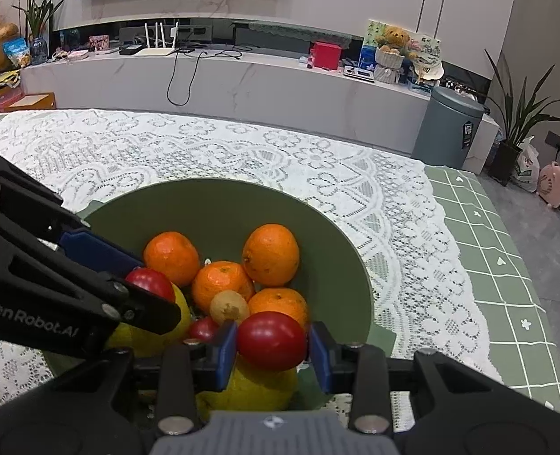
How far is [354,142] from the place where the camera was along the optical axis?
1.584 m

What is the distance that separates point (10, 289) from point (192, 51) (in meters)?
1.763

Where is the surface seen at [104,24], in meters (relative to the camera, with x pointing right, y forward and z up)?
(-1.078, 1.592, 1.296)

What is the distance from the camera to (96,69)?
1.487 m

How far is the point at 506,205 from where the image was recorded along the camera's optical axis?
1391 mm

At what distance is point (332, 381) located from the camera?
0.306 feet

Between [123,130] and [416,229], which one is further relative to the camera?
[123,130]

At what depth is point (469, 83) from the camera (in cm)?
150.9

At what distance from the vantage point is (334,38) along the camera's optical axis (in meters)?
1.543

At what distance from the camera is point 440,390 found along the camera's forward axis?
0.210ft

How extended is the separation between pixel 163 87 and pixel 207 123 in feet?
4.007

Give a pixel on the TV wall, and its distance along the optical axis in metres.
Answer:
[324, 17], 1.449 metres

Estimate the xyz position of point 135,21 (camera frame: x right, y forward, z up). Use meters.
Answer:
(-0.829, 1.553, 1.224)

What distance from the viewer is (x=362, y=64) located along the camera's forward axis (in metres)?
1.553

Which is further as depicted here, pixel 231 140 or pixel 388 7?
pixel 388 7

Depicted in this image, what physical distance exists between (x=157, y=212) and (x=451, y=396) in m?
0.235

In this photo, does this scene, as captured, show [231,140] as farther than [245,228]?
Yes

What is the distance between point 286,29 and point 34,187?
69.06 inches
